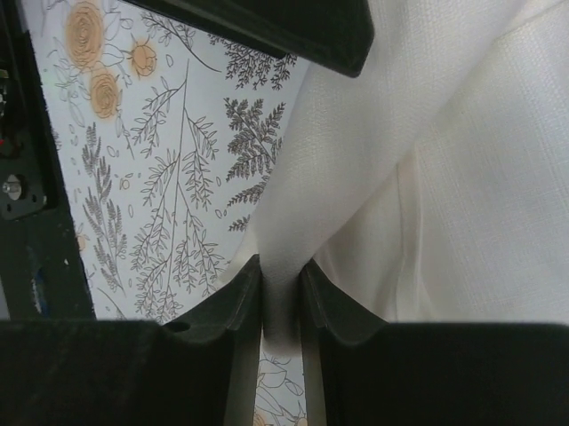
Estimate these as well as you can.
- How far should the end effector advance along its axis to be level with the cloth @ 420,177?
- 0.6 in
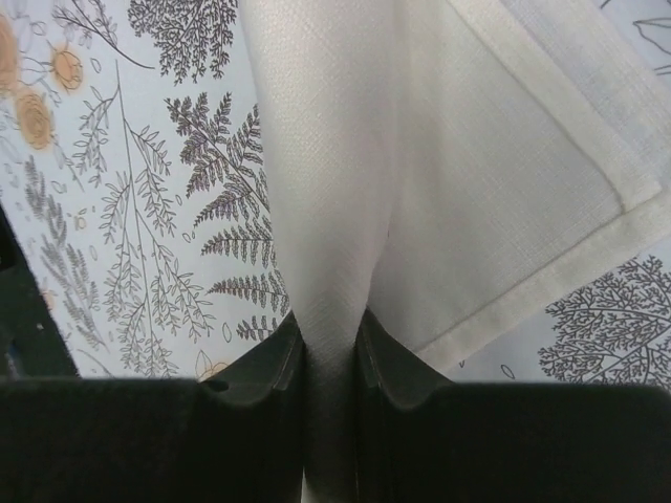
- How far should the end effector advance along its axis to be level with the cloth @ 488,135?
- 0.9 in
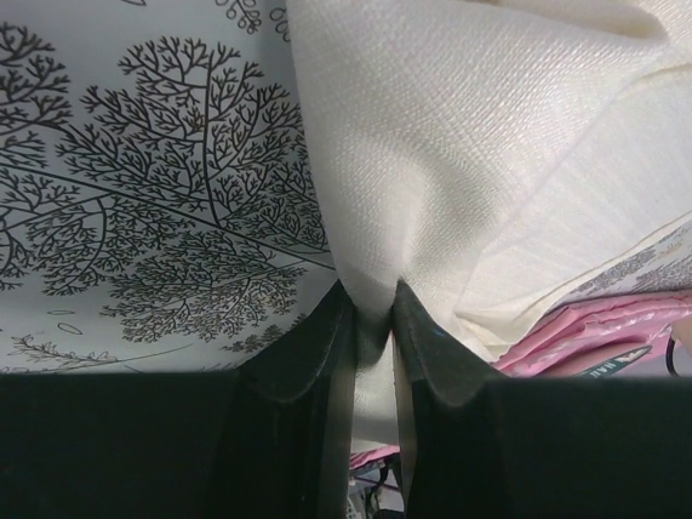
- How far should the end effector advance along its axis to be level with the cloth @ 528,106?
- 0.3 in
